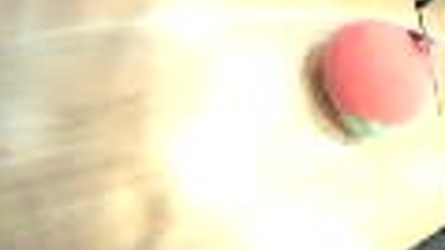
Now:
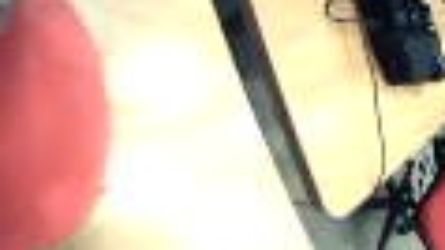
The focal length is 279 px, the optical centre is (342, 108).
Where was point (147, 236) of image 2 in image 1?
[395, 148]
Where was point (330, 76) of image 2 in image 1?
out of view
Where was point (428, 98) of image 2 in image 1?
out of view
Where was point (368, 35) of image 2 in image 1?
out of view
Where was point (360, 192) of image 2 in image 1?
out of view
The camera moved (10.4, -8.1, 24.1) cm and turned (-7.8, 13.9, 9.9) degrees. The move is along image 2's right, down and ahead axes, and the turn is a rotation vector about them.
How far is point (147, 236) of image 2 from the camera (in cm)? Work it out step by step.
In image 1: (395, 148)
Lens distortion: too large to triangulate
Depth ≈ 14.0 cm
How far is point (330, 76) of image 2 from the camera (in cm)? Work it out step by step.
In image 1: out of view, so can't triangulate
Depth ≈ 33.0 cm
